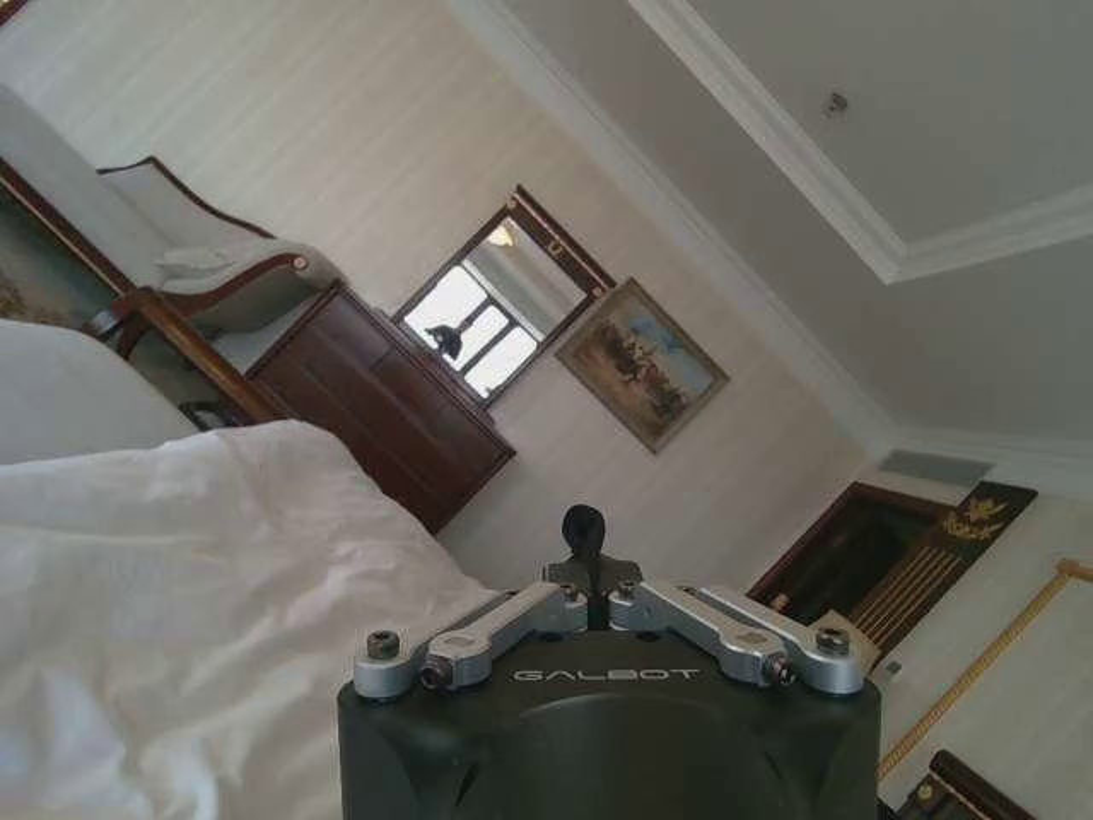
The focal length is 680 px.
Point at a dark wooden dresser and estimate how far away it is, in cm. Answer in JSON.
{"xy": [344, 371], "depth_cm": 307.2}
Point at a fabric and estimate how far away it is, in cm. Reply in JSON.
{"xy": [195, 585], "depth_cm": 70.0}
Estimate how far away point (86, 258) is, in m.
2.65
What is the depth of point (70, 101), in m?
3.31
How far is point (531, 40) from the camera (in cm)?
347.9
